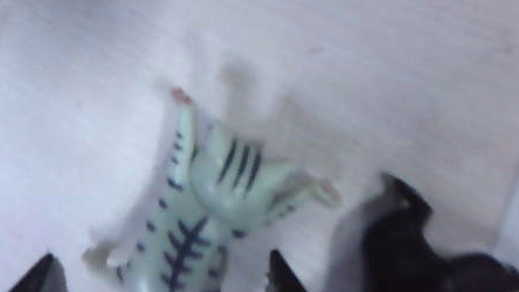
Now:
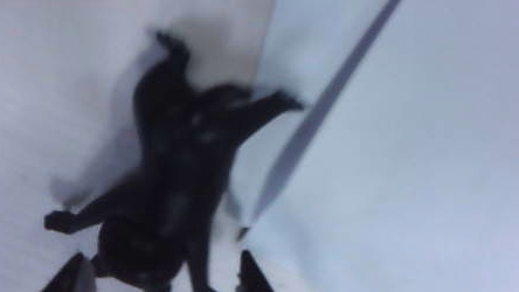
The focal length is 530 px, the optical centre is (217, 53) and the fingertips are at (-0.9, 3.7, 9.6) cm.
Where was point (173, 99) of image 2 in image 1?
[404, 250]
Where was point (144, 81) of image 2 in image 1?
[376, 226]
